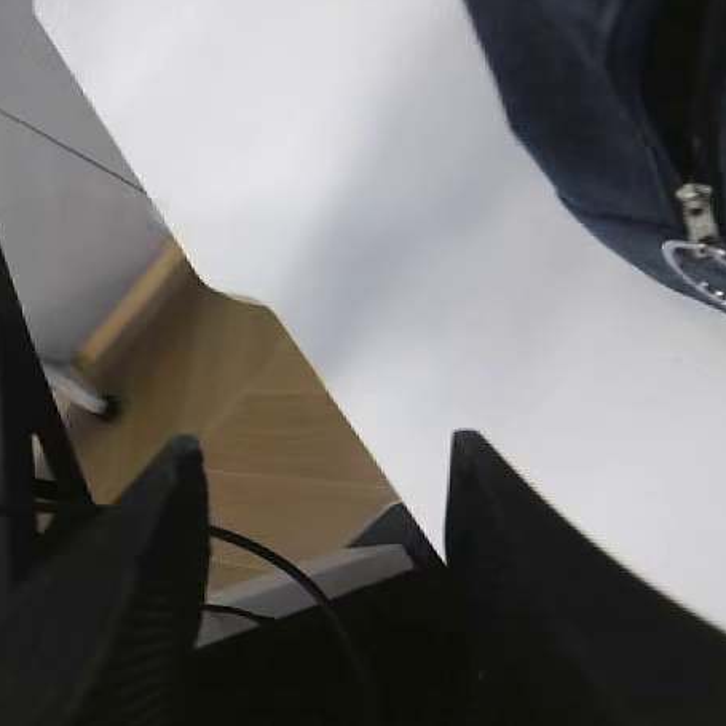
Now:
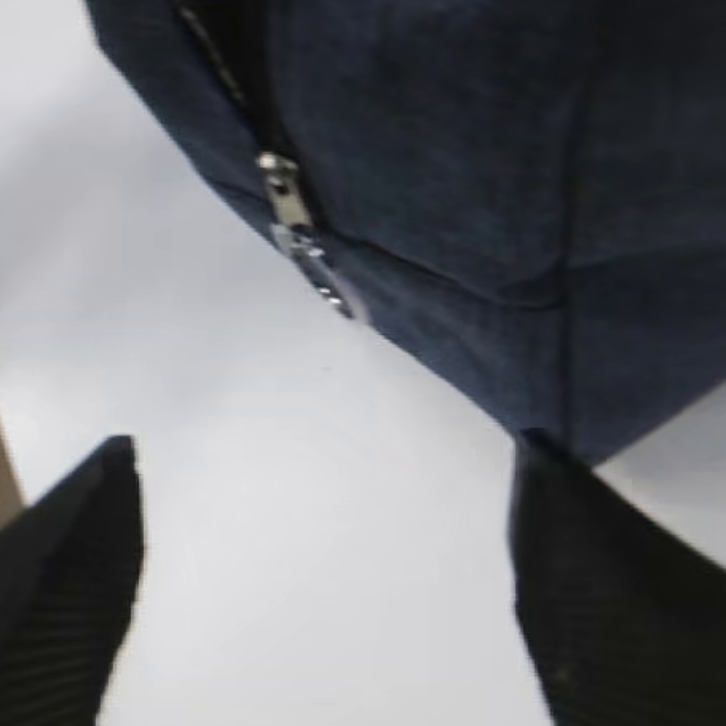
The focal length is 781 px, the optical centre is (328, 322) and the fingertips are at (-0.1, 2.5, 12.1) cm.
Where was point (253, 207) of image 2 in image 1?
[641, 231]
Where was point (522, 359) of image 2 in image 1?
out of view
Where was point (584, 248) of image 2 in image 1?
out of view
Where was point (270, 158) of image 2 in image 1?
[689, 188]
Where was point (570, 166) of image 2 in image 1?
out of view
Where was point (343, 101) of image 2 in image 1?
out of view
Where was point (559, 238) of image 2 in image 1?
out of view
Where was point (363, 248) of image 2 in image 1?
out of view
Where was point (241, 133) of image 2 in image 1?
[658, 173]
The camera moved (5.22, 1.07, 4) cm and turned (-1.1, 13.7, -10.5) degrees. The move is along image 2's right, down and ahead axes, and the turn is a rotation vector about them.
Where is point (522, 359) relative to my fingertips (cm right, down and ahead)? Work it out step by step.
Match in image 1: out of view, so can't triangulate
Depth by eye ≈ 17.4 cm
Right of the camera = (x − centre x) × depth ÷ focal length = (522 − 328) × 17.4 ÷ 781 = 4.3 cm
Down from the camera = (y − centre y) × depth ÷ focal length = (359 − 322) × 17.4 ÷ 781 = 0.8 cm
From the fingertips = (right, down, depth) − fingertips = (4.3, 0.8, 17.4) − (-0.1, 2.5, 12.1) = (4.4, -1.7, 5.3) cm
If I closed now, would that point be between the fingertips? no
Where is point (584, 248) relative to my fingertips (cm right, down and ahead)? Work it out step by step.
Match in image 1: out of view, so can't triangulate
Depth by eye ≈ 13.2 cm
Right of the camera = (x − centre x) × depth ÷ focal length = (584 − 328) × 13.2 ÷ 781 = 4.3 cm
Down from the camera = (y − centre y) × depth ÷ focal length = (248 − 322) × 13.2 ÷ 781 = -1.3 cm
From the fingertips = (right, down, depth) − fingertips = (4.3, -1.3, 13.2) − (-0.1, 2.5, 12.1) = (4.4, -3.8, 1.1) cm
If I closed now, would that point be between the fingertips? no
